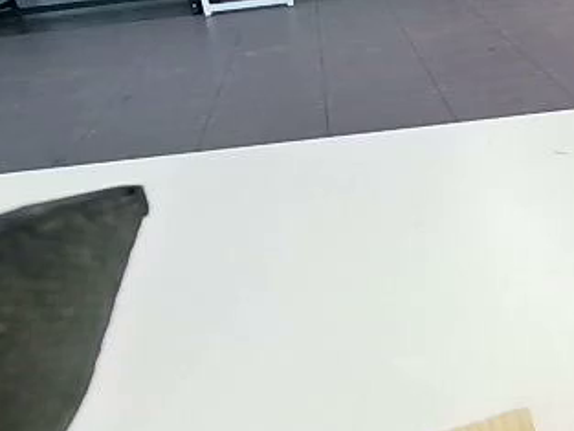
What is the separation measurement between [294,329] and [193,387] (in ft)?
0.174

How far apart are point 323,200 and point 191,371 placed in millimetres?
142

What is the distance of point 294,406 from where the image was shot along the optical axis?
9.65 inches

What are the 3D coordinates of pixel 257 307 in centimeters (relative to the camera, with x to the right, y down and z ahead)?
(-1.4, 4.7, 29.8)

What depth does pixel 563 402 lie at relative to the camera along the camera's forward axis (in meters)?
0.217

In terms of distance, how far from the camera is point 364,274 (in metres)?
0.304

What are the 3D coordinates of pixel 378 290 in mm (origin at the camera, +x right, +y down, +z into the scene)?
(49, 40, 293)

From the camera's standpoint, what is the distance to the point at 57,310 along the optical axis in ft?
0.249

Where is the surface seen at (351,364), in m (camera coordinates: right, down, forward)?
(0.030, 0.068, 0.257)

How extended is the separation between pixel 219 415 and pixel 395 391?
0.248 feet

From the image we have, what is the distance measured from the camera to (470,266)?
0.293 m

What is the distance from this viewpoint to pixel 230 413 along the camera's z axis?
0.816ft

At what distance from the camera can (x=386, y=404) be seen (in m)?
0.236

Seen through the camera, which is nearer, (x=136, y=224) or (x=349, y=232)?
(x=136, y=224)

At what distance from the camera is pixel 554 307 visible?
25.8cm

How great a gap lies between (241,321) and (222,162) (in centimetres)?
16.1

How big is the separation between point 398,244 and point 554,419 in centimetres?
13.0

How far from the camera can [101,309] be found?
0.087 m

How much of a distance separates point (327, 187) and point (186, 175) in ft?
0.350

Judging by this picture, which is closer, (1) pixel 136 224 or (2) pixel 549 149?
(1) pixel 136 224
